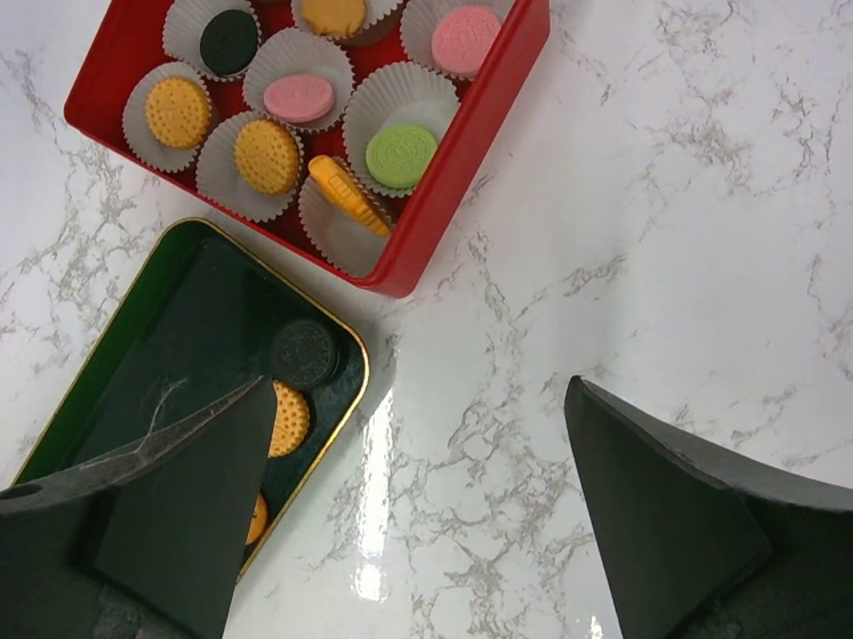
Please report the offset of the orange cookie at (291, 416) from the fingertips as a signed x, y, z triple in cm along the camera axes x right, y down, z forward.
(-8.1, 3.9, 17.7)
